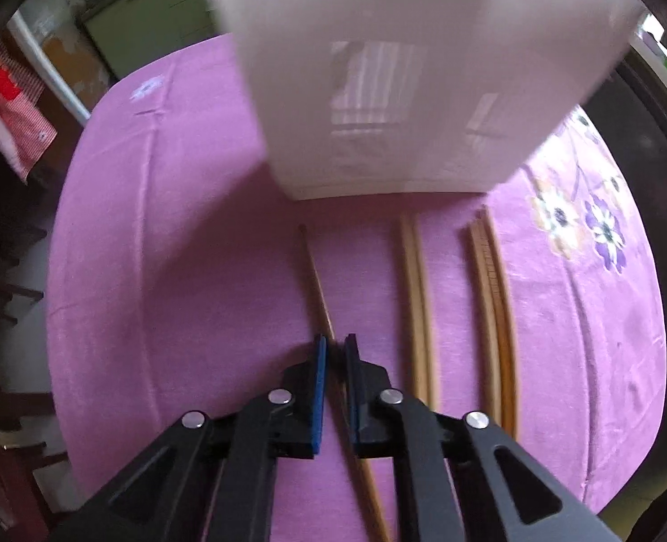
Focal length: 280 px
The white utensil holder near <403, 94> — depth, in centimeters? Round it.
The depth is 8 cm.
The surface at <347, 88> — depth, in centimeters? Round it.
The depth is 7 cm.
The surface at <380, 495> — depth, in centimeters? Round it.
The depth is 11 cm.
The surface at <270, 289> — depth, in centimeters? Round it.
The depth is 14 cm.
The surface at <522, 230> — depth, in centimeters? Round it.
The depth is 15 cm.
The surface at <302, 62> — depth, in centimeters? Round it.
The depth is 6 cm.
